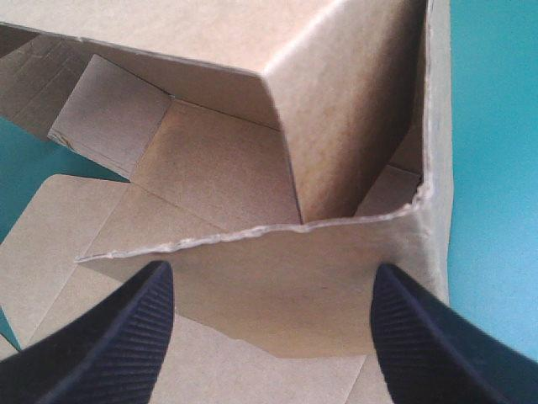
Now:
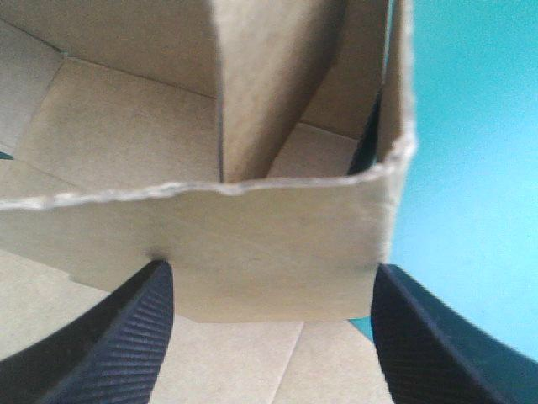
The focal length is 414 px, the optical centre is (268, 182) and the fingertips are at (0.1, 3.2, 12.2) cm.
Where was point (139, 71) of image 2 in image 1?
[232, 112]
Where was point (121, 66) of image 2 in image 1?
[217, 107]
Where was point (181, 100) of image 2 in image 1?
[265, 137]
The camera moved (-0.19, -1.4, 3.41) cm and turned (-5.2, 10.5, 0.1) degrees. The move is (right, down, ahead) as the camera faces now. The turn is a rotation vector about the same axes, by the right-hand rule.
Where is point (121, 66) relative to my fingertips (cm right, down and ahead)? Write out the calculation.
In image 1: (217, 107)
Lens distortion: small, but the point shifts too little to triangulate reliably
Depth ≈ 30.6 cm
Right of the camera ≈ -10.7 cm
Down from the camera ≈ -8.5 cm
Offset = (right, down, depth) − fingertips = (-10.7, -8.5, 30.6) − (0.1, 3.2, 12.2) = (-10.8, -11.7, 18.4) cm
Would the fingertips close on that exact spot? no
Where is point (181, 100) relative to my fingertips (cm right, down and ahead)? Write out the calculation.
In image 1: (265, 137)
Lens distortion: small
Corrected for the turn = (265, 137) rotated by (5.2, -10.5, -0.1) degrees = (187, 97)
Parallax in x = 187 − 181 = 6 px, too small to triangulate
Depth ≈ 30.0 cm
Right of the camera = (x − centre x) × depth / focal length = (181 − 268) × 30.0 / 414 = -6.3 cm
Down from the camera = (y − centre y) × depth / focal length = (100 − 182) × 30.0 / 414 = -5.9 cm
Offset = (right, down, depth) − fingertips = (-6.3, -5.9, 30.0) − (0.1, 3.2, 12.2) = (-6.4, -9.1, 17.8) cm
Would the fingertips close on that exact spot? no
